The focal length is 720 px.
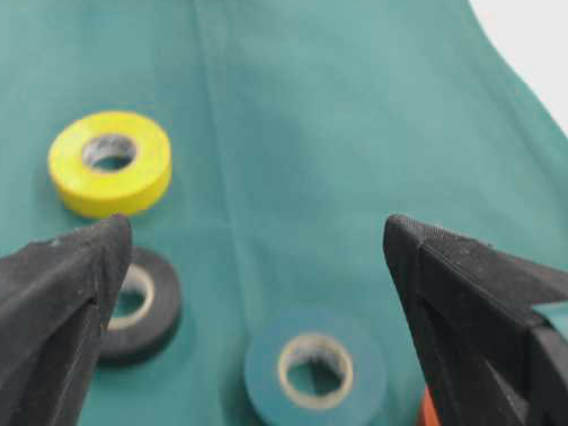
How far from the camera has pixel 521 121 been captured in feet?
1.707

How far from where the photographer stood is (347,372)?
0.363 metres

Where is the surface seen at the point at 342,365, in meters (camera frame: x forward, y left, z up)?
(0.369, -0.030, -0.077)

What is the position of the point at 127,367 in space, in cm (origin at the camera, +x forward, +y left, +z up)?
(37.5, 8.1, -8.1)

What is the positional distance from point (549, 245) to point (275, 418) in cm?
21.1

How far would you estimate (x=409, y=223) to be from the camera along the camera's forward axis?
0.508 feet

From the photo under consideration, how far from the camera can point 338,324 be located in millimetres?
382

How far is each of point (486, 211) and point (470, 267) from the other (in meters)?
0.353

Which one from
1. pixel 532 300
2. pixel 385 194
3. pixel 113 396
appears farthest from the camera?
pixel 385 194

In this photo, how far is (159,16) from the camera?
0.579m

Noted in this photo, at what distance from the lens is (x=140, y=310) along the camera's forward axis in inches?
14.85

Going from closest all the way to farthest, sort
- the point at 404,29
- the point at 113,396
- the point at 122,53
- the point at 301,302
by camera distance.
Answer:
1. the point at 113,396
2. the point at 301,302
3. the point at 122,53
4. the point at 404,29

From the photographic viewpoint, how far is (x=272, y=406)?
1.143ft

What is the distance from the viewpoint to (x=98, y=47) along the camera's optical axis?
1.800ft

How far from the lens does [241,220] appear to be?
1.461ft

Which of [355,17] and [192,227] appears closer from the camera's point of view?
[192,227]

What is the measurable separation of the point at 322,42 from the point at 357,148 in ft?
0.395

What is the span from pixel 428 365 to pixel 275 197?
0.320m

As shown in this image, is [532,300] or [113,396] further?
[113,396]

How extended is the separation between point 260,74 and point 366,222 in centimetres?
15.6

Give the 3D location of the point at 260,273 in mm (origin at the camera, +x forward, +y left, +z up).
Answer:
(421, 13, -35)

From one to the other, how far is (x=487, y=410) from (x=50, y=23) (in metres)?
0.522

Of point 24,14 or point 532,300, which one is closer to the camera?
point 532,300
